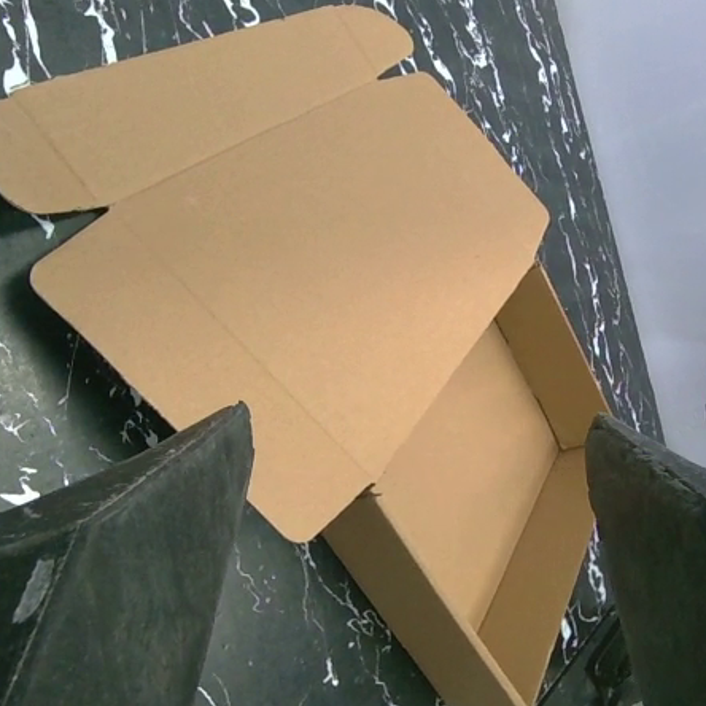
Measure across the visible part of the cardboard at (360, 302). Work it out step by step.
Actual size ≈ 43.6 cm
Edges: (120, 62), (590, 532)
Apparent size = √((590 - 120)² + (532 - 62)²) = 665 px
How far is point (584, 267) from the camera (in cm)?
71.0
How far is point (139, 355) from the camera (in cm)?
25.7
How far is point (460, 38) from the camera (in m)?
0.592
